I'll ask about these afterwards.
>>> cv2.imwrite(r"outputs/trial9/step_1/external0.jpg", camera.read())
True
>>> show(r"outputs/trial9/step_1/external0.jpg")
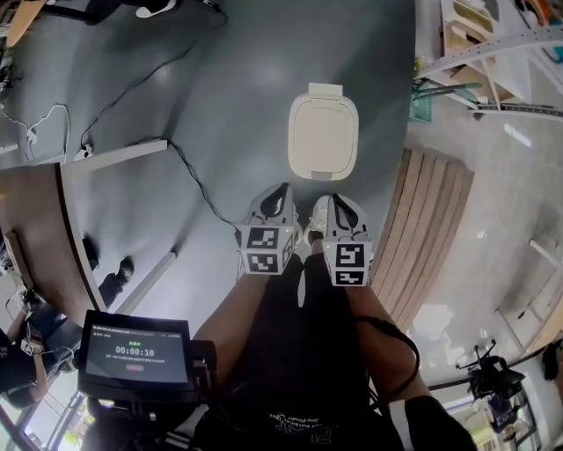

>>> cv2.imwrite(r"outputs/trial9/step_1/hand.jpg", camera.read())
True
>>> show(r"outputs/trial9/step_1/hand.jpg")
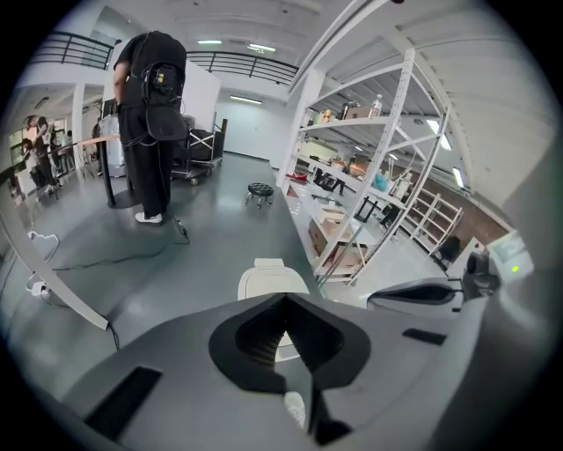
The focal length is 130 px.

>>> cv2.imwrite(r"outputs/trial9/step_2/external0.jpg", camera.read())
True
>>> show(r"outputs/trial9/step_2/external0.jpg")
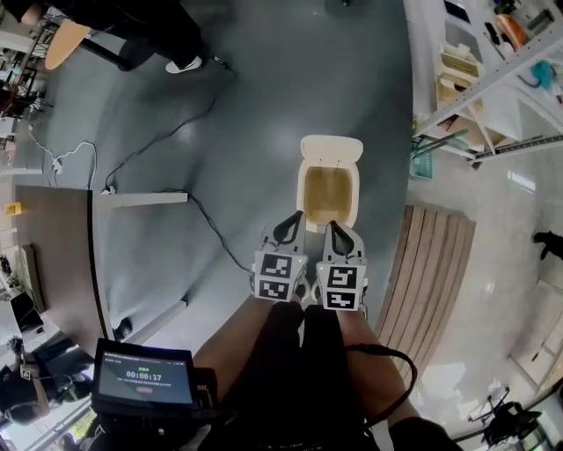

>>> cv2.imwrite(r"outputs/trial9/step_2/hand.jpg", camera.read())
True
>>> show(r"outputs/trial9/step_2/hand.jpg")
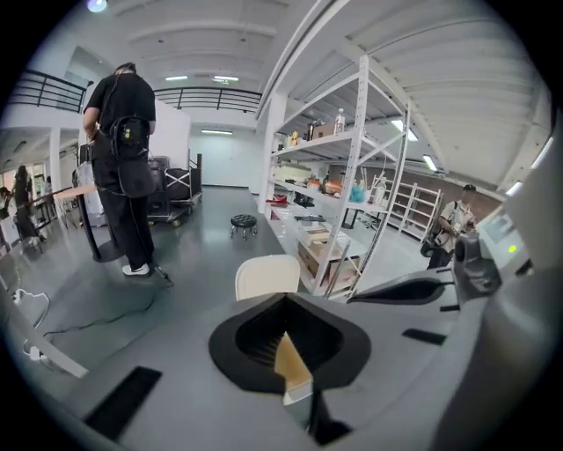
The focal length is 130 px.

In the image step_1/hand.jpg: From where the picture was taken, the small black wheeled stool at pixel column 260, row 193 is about 1.53 meters away.
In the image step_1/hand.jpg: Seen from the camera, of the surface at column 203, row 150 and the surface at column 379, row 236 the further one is the surface at column 379, row 236.
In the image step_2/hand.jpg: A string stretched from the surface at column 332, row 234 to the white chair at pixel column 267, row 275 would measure 0.60 meters.
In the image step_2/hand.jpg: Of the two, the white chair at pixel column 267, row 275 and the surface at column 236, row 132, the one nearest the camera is the white chair at pixel column 267, row 275.
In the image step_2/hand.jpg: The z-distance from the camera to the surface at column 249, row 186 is 5.48 meters.
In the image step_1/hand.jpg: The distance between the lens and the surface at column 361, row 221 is 3.30 meters.
